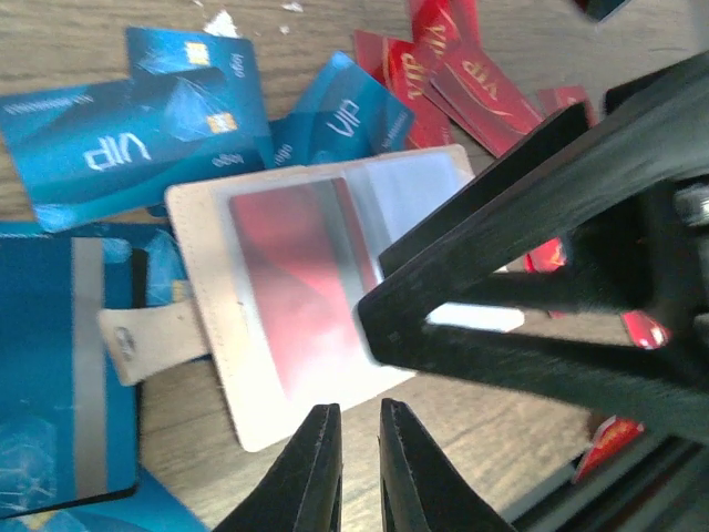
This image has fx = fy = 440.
On the horizontal axis of the image, the gripper is positioned relative to the red credit card at pixel column 390, row 60 on the left.
Best lateral move for the gripper to clear the red VIP card at pixel column 469, row 80: left.
